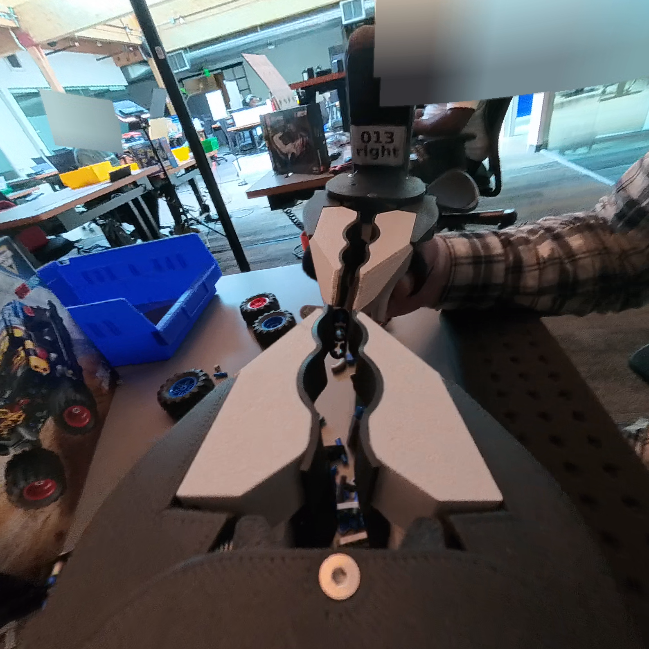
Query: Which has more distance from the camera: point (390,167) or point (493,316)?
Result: Looks like point (493,316).
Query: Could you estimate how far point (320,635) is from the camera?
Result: 4.0 centimetres from the camera.
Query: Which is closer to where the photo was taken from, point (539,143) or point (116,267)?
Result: That's point (116,267).
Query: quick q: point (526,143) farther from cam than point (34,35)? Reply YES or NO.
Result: NO
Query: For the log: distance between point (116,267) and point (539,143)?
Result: I get 430.3 centimetres.
